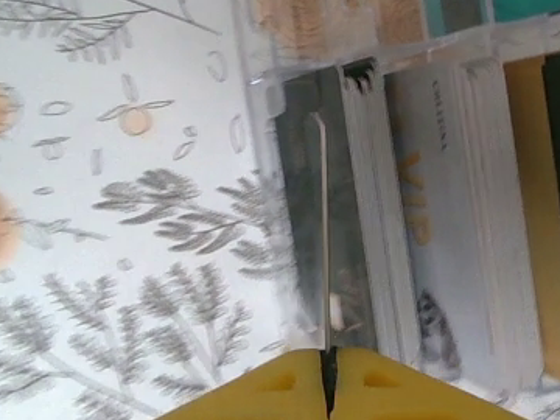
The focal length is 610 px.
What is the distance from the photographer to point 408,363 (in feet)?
0.574

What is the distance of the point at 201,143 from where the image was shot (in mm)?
214

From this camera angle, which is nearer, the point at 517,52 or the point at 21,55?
the point at 517,52

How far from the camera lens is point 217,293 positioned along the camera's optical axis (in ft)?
0.723

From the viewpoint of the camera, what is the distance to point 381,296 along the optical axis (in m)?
0.172

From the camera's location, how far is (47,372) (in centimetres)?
21.2

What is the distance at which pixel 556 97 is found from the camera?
0.144 metres

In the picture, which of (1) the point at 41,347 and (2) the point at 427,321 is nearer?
(2) the point at 427,321

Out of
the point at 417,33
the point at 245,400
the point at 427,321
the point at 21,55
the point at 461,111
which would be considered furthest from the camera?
the point at 417,33

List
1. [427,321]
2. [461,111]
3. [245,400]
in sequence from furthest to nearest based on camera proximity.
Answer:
[427,321]
[461,111]
[245,400]

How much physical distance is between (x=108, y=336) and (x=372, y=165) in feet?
0.363

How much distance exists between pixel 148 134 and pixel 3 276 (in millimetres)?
65

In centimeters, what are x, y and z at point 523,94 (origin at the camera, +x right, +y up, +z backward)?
(6.3, 3.0, -15.2)

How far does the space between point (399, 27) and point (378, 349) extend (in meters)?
0.120

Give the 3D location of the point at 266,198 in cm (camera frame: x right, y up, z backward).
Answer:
(-0.4, 0.5, -22.0)

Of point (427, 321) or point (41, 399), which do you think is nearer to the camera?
point (427, 321)

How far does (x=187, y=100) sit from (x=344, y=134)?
0.069m

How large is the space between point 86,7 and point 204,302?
0.109 metres

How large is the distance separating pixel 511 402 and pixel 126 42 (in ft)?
0.662

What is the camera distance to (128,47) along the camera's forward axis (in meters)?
0.206

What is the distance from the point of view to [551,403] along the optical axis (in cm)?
25.0

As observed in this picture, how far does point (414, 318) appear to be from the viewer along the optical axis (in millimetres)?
174

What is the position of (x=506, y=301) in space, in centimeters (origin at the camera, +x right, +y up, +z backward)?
(5.8, -2.3, -15.5)
